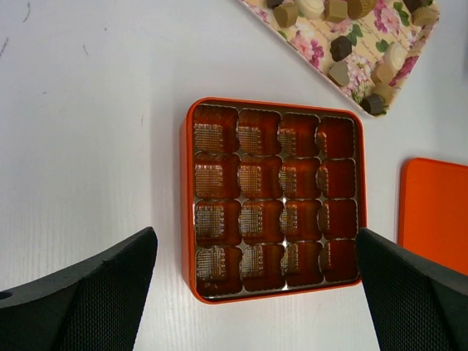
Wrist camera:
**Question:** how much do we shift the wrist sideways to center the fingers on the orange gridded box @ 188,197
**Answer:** Left by 2.3 in

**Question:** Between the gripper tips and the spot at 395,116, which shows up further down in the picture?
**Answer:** The gripper tips

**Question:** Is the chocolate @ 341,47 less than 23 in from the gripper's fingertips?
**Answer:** Yes

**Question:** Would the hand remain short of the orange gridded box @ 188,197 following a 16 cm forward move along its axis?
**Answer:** No

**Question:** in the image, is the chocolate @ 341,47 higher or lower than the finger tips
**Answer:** Higher

